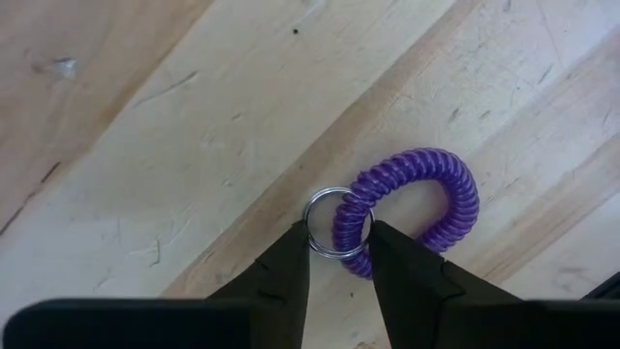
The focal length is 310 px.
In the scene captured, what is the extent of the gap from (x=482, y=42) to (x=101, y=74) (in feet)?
0.317

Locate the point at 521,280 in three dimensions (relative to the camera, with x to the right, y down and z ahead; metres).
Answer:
(0.097, 0.048, 0.144)

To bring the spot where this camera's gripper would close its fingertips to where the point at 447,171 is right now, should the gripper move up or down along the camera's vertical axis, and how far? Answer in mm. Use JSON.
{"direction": "up", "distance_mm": 21}

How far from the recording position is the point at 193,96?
0.076 meters

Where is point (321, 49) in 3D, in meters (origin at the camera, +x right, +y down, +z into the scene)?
(0.002, -0.031, 0.075)

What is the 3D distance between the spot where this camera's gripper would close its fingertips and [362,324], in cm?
4.8

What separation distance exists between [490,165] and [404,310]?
0.062m

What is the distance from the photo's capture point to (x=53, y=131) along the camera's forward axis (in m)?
0.073

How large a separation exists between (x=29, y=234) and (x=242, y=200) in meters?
0.057

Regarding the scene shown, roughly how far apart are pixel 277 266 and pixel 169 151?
0.041 meters

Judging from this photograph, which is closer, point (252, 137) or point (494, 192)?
point (252, 137)

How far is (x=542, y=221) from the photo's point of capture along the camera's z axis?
0.127 m

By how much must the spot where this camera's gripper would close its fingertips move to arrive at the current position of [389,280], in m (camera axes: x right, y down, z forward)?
(0.011, 0.009, -0.025)

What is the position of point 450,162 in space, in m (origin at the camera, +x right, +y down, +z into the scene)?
(0.043, -0.005, 0.097)

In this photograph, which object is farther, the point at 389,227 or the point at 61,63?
the point at 389,227

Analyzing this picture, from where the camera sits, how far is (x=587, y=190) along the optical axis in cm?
12.4

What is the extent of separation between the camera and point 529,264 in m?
0.139

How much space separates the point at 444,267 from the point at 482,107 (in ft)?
0.174

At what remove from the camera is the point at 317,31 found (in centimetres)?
7.3

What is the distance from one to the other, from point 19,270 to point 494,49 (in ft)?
0.485

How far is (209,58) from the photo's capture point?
73 millimetres

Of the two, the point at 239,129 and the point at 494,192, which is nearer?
the point at 239,129

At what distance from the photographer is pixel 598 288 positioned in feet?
0.530

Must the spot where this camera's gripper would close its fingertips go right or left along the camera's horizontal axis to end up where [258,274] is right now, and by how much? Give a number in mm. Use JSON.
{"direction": "left", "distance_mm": 22}

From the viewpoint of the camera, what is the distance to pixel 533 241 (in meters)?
0.132

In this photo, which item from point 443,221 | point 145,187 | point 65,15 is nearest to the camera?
point 65,15

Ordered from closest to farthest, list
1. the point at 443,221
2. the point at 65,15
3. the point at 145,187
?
the point at 65,15 < the point at 145,187 < the point at 443,221
